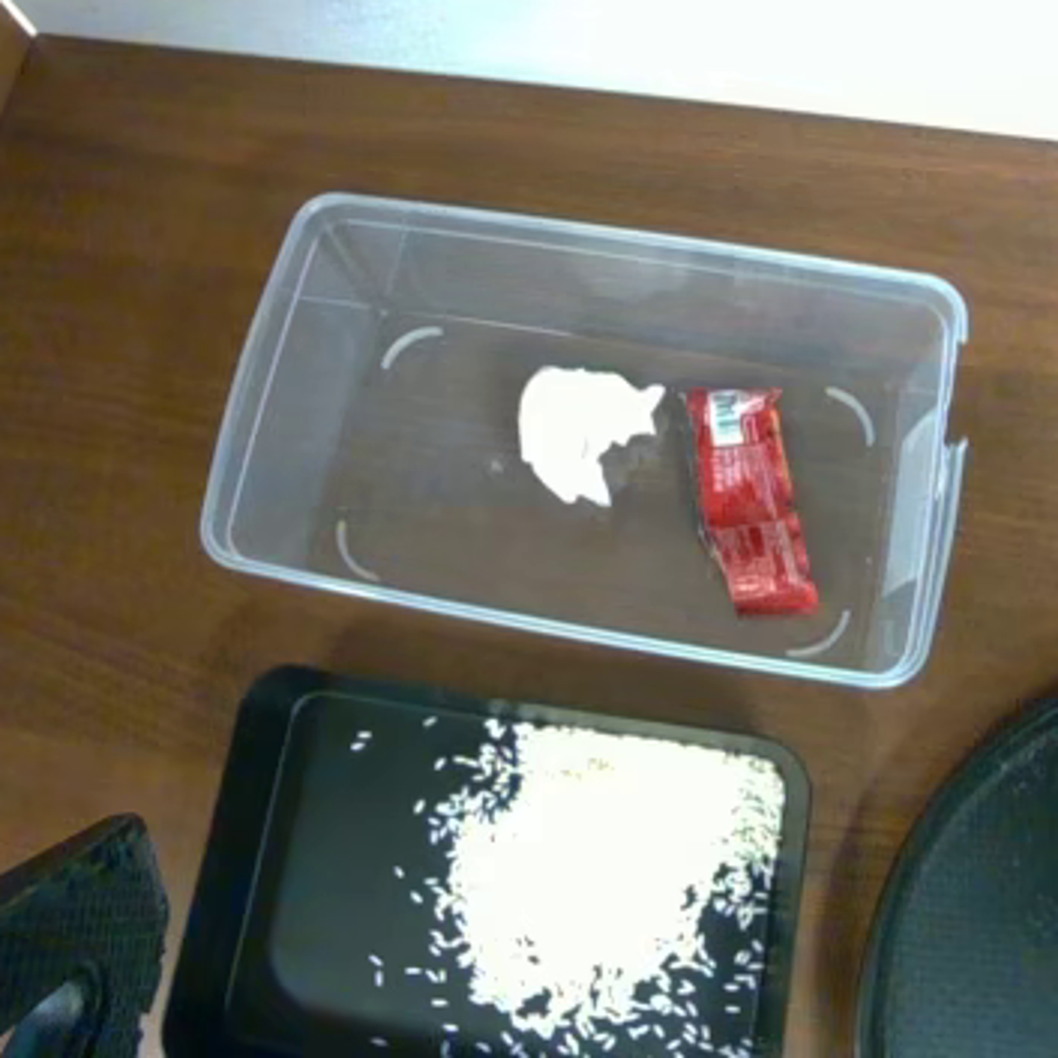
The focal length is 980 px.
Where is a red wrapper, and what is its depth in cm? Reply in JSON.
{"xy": [753, 534], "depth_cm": 49.6}
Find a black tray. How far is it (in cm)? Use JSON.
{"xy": [274, 996], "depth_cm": 46.0}
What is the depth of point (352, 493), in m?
0.53
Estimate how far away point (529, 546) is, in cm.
51.4
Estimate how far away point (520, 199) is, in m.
0.57
